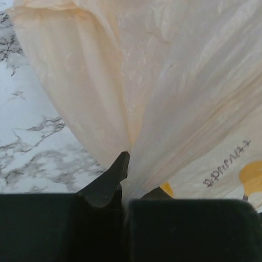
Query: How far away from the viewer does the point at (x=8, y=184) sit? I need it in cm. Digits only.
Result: 28.8
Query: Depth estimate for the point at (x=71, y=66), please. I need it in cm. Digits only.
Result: 26.0
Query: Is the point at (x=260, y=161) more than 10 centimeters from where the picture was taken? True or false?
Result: true
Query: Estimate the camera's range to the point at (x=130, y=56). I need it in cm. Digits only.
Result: 26.2
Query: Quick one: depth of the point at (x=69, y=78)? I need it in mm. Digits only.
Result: 261
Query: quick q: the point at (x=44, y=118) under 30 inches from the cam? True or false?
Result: true
